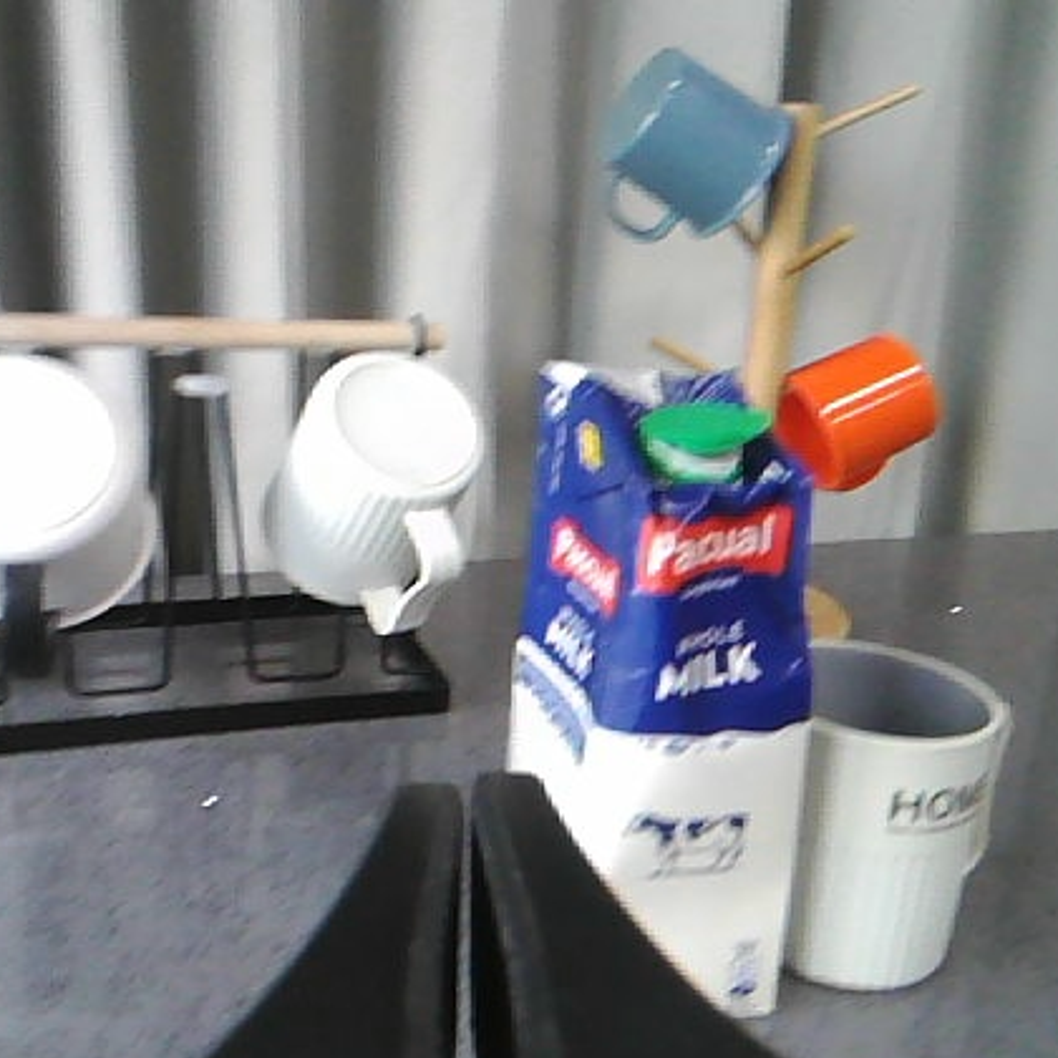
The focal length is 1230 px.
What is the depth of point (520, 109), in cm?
72.4
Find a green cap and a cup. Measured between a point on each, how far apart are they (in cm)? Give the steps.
Green cap: pixel (696, 442), depth: about 32.6 cm
Cup: pixel (857, 913), depth: about 39.8 cm
Gap in the image plane: about 15.8 cm
Depth gap = 39.8 - 32.6 = 7.2 cm
Straight-line distance = sqrt(gap in the image plane^2 + depth gap^2) = sqrt(15.8^2 + 7.2^2) = 17.4 cm
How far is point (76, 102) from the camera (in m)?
0.626
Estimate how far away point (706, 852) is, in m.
0.362
